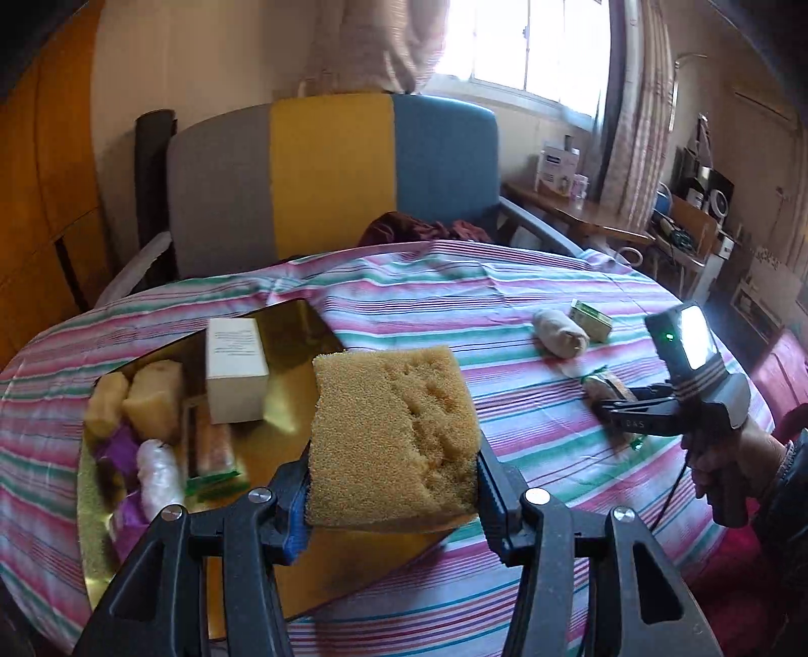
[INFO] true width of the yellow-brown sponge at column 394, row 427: 56 mm
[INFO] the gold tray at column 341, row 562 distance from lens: 181 mm
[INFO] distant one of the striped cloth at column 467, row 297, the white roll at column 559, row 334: The striped cloth
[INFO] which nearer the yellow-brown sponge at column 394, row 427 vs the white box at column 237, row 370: The yellow-brown sponge
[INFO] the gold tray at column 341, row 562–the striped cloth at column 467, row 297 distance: 376 mm
